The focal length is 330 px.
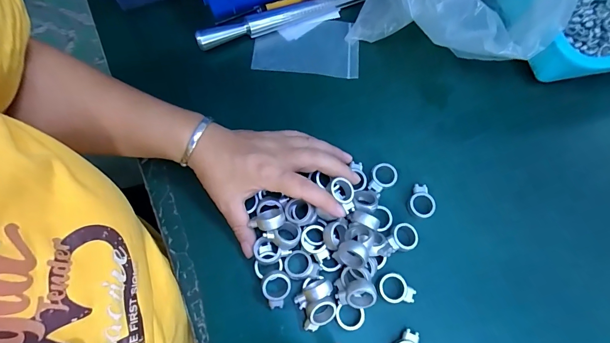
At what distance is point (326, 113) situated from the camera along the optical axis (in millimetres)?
391

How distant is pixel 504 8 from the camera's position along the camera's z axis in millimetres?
346

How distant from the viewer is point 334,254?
0.301 m

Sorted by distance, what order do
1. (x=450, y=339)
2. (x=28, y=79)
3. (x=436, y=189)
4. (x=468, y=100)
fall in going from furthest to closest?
(x=468, y=100) → (x=436, y=189) → (x=450, y=339) → (x=28, y=79)

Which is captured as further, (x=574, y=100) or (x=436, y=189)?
(x=574, y=100)

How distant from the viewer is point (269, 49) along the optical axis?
0.399m

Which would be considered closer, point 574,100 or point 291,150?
point 291,150

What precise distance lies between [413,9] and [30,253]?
0.328 m

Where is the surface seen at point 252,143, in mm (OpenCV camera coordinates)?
(-49, -26, 312)

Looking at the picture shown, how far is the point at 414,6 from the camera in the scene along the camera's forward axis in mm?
297

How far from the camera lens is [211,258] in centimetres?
31.7

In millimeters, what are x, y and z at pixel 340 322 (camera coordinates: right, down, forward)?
(31, 134, 293)

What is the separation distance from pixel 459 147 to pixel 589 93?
0.177 meters

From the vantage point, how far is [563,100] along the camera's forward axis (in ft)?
1.266

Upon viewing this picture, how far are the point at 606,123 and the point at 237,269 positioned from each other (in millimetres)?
447

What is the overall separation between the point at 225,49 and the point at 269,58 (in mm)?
58

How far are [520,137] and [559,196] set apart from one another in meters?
0.074

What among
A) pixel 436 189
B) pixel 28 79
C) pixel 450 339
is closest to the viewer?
pixel 28 79

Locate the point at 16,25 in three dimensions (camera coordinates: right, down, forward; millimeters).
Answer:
(-209, -106, 240)

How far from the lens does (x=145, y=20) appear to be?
42.4 centimetres

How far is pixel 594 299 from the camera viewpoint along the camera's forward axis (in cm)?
32.3

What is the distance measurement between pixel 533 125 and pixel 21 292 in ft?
1.527

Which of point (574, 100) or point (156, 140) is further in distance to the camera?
point (574, 100)
